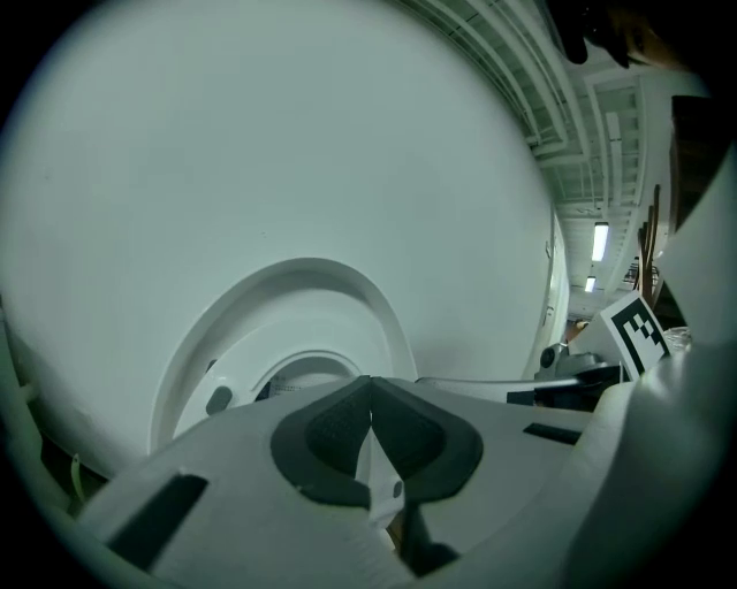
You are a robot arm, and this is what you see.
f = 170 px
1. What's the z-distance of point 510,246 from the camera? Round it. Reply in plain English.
The camera is 58 centimeters from point 510,246.
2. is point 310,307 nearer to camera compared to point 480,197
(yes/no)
yes
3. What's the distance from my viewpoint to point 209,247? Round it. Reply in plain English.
It's roughly 17 centimeters from the lens.
